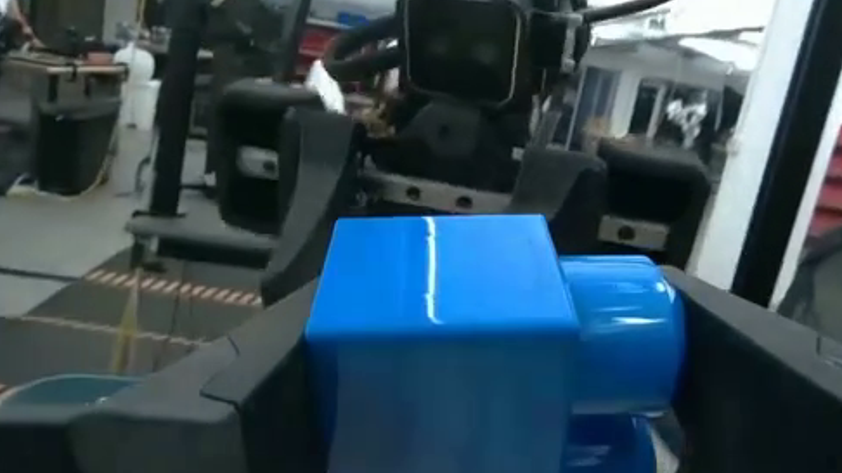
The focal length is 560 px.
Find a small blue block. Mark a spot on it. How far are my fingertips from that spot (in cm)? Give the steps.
Where the fingertips would meet: at (505, 288), depth ≈ 11.0 cm
Small blue block: at (442, 326), depth ≈ 7.8 cm
Ahead = object depth - fingertip depth = 7.8 - 11.0 = -3.2 cm
Right of the fingertips ≈ -1.2 cm
Down from the fingertips ≈ 0.0 cm
Straight-line distance = sqrt(ahead^2 + right^2 + down^2) = sqrt((-3.2)^2 + (-1.2)^2 + 0.0^2) = 3.4 cm
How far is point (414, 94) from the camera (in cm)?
21.6
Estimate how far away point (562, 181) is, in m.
0.185
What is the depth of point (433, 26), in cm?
20.0
